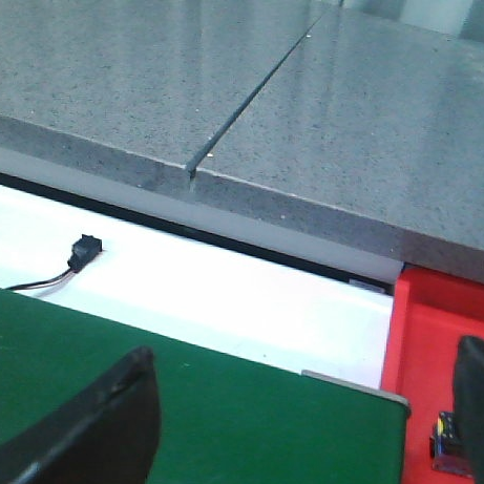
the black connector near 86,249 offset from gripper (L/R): Left: 21.1 centimetres
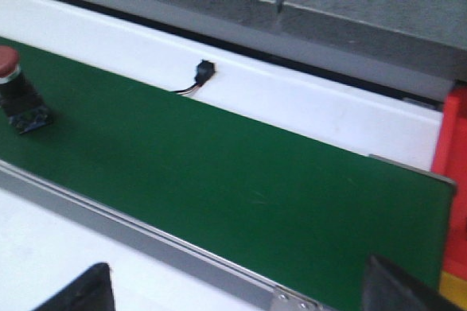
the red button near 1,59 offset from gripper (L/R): Left: 19.8 centimetres
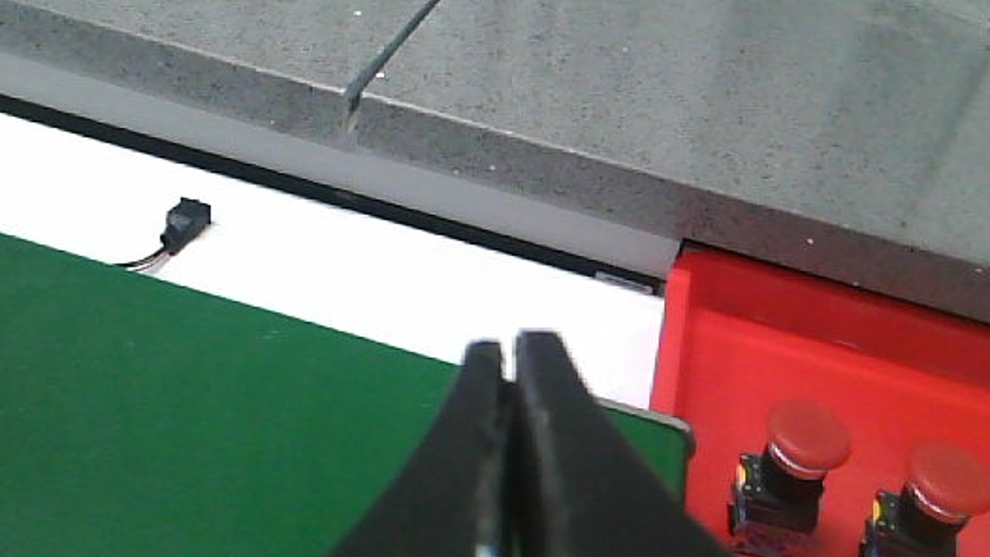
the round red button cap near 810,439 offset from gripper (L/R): Right: 13.1 centimetres
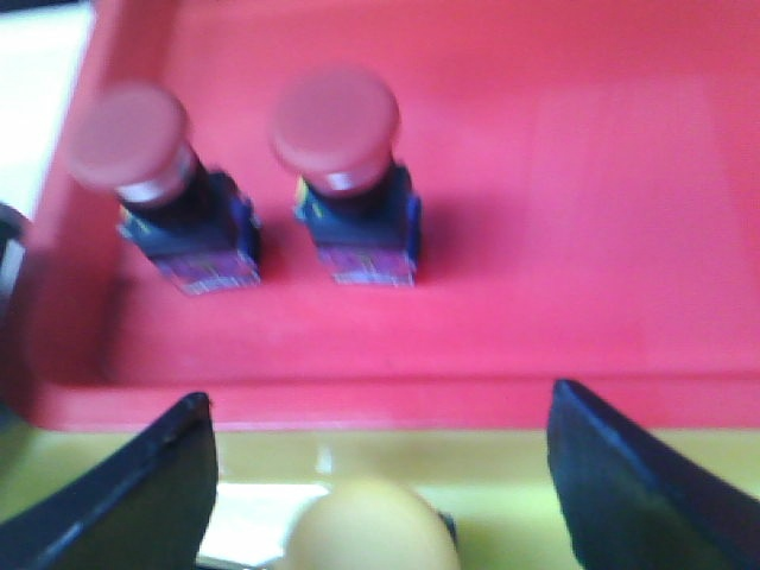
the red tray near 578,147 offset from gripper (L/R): Right: 8.2 centimetres
